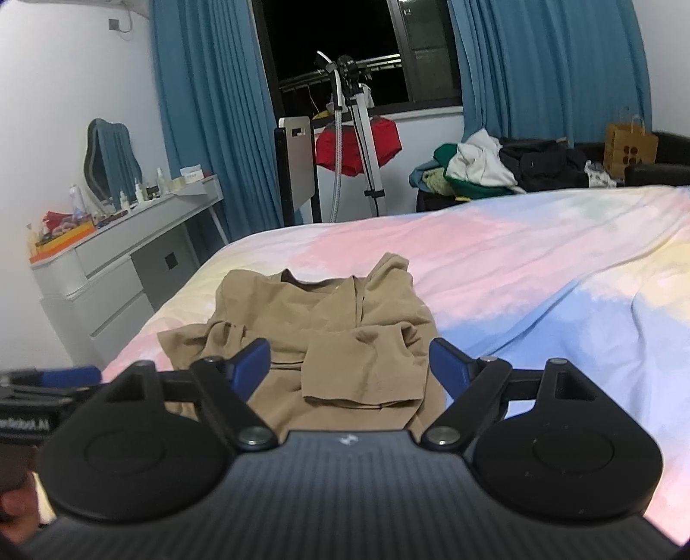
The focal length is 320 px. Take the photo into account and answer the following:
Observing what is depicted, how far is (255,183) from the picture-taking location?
181.4 centimetres

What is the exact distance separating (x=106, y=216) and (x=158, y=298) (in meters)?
0.63

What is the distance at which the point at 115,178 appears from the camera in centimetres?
133.5

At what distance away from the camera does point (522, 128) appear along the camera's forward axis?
1444 mm

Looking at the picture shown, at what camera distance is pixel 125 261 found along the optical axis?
1086mm

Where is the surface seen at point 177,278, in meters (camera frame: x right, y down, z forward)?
(-1.086, 0.067, 1.809)

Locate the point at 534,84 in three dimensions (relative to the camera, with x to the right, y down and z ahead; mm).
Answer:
(999, -1002, 1317)

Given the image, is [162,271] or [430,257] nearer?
[430,257]

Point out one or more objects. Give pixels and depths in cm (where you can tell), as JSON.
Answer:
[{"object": "tripod", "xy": [362, 142], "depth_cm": 116.2}, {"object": "grey dresser", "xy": [116, 267], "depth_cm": 103.6}, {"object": "paper bag", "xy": [627, 146]}]

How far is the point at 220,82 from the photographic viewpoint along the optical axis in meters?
1.57

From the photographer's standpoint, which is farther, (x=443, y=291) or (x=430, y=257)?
(x=430, y=257)

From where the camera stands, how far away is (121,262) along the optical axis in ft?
3.49

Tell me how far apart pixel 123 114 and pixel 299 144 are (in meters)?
1.23

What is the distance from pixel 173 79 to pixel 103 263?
4.429ft

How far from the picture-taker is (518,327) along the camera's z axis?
320 mm

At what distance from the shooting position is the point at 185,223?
186.1cm

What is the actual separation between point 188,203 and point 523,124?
185.0 centimetres

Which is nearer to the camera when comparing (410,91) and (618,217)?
(618,217)
